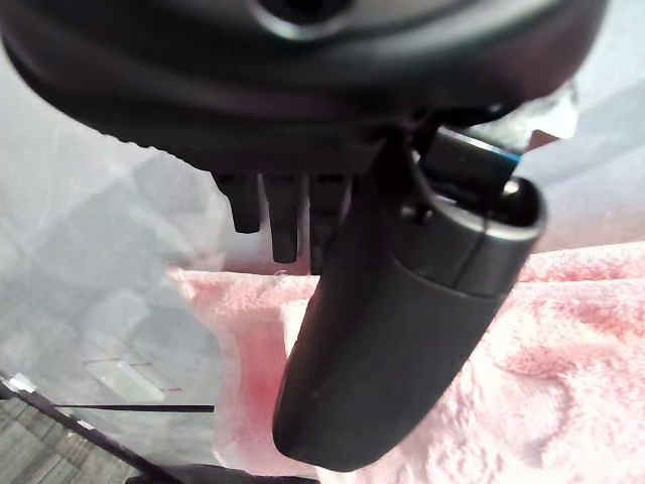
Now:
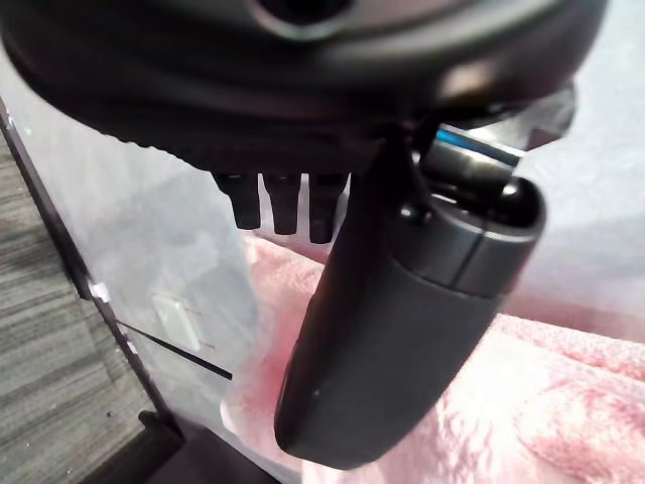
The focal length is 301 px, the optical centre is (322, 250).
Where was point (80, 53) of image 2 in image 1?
on the gripper
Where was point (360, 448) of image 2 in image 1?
on the gripper
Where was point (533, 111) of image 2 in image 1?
on the gripper
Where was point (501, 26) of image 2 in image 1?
on the gripper
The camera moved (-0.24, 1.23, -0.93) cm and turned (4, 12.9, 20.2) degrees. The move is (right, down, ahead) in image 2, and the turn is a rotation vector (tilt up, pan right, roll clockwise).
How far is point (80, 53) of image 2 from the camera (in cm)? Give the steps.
Match in image 1: it moves with the camera, so can't triangulate
Depth by eye ≈ 4.0 cm
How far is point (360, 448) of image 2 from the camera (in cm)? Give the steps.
Match in image 1: it moves with the camera, so can't triangulate
Depth by eye ≈ 8.5 cm
